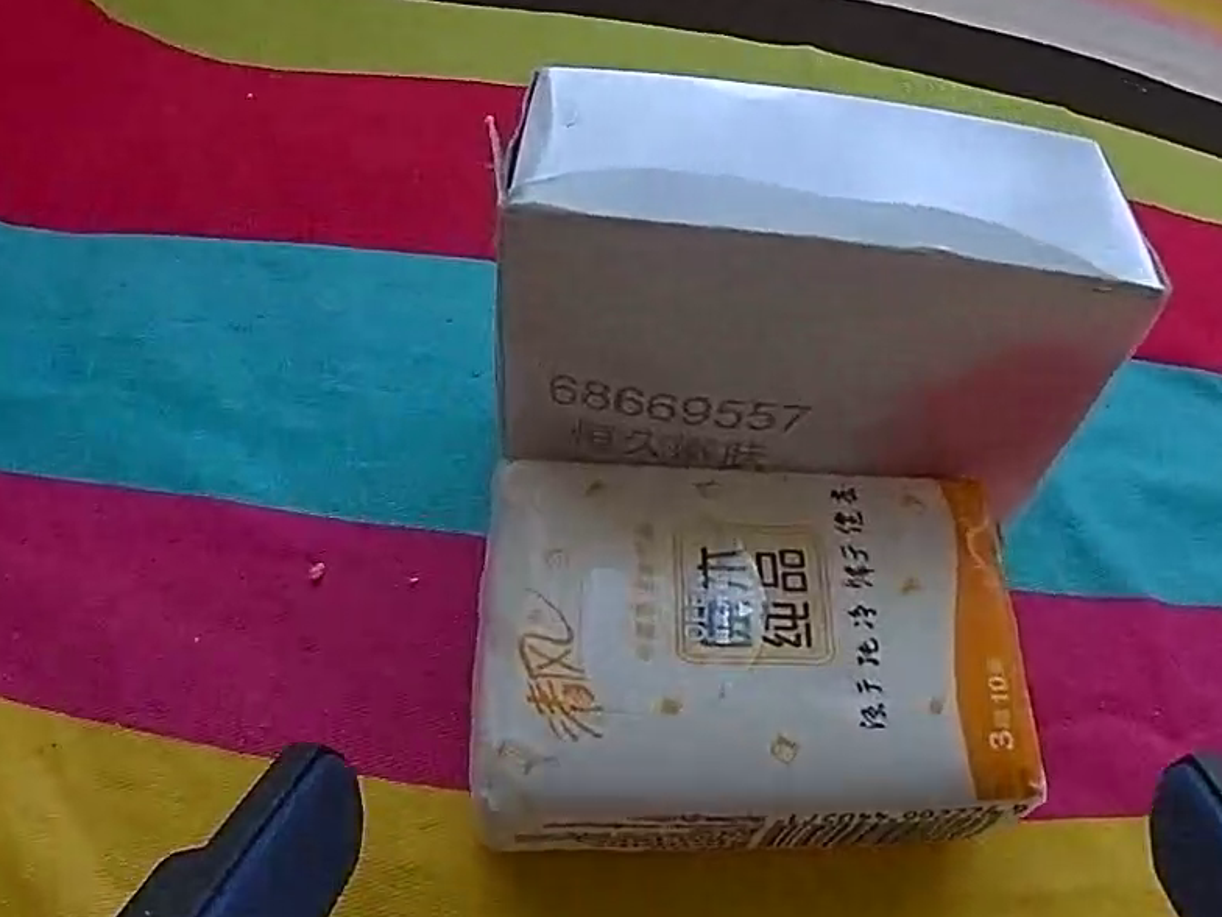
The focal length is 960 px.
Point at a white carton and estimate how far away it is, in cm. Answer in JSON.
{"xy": [738, 278], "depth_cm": 11.4}
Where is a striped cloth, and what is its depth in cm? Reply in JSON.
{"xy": [19, 426], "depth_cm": 14.2}
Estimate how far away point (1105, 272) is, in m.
0.117
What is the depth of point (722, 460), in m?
0.138
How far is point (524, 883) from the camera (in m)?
0.122
